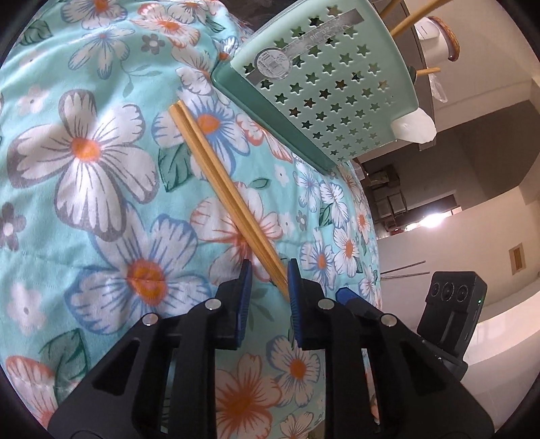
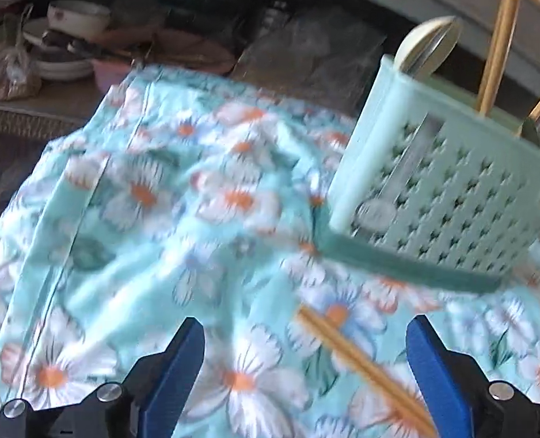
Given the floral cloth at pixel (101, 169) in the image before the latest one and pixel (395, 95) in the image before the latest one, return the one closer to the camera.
floral cloth at pixel (101, 169) in the image before the latest one
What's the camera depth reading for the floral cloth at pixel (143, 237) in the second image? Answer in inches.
8.5
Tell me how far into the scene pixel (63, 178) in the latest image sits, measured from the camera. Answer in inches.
7.7
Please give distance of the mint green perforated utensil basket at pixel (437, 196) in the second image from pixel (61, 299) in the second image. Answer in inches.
9.4
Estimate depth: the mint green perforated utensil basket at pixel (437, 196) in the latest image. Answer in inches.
8.4
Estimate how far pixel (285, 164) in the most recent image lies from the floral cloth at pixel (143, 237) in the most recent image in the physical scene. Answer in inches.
5.8
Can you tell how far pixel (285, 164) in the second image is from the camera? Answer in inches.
12.3
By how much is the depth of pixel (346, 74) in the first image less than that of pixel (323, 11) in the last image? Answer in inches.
15.2
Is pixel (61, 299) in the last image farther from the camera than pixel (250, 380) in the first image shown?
yes
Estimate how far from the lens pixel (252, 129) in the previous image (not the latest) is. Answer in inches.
6.1
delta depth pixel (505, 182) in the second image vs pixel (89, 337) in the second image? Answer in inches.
1.3
